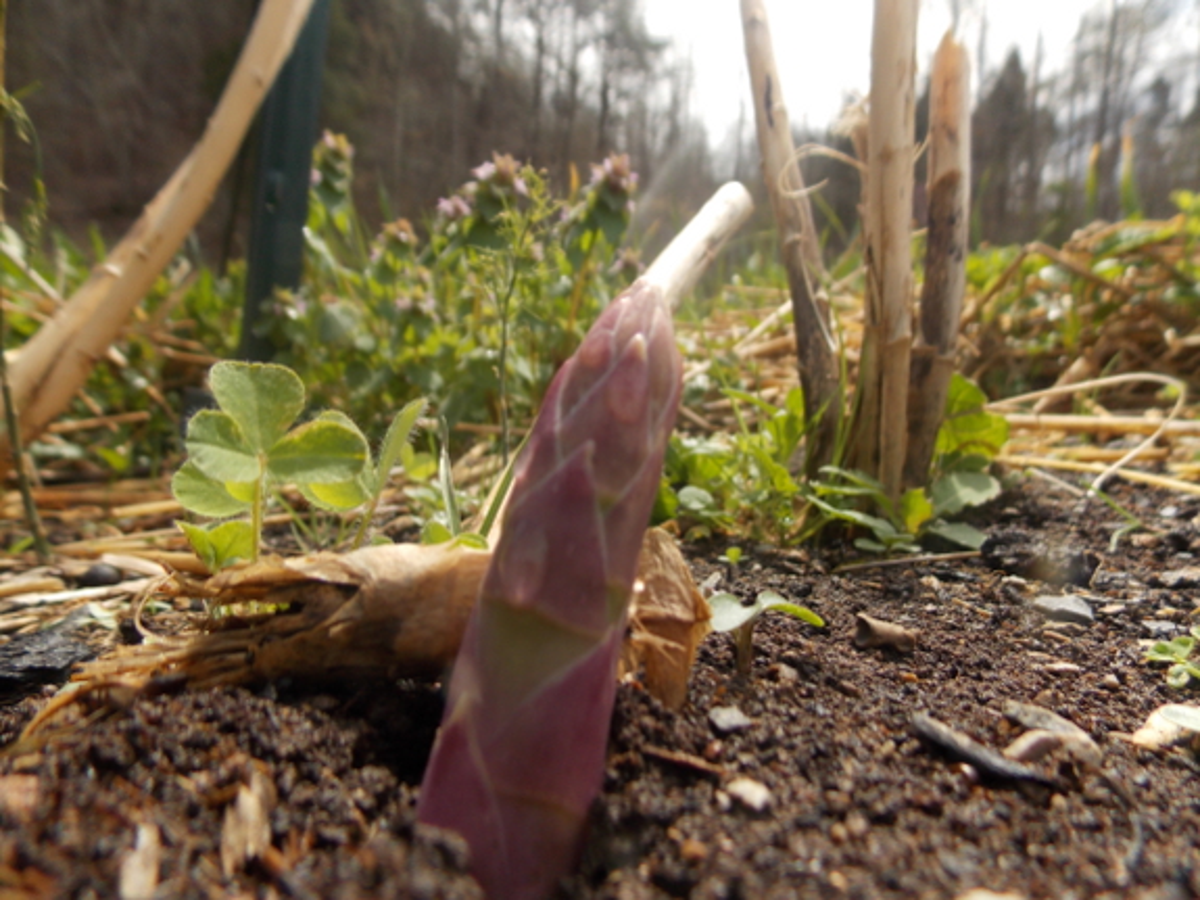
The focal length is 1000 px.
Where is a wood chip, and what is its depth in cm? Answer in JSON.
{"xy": [973, 752], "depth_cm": 15.1}
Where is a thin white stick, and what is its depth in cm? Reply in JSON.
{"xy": [700, 243], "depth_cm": 20.3}
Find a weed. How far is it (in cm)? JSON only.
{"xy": [276, 458], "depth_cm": 16.9}
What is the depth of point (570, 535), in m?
0.124
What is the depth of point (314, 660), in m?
0.157
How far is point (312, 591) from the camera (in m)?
0.158
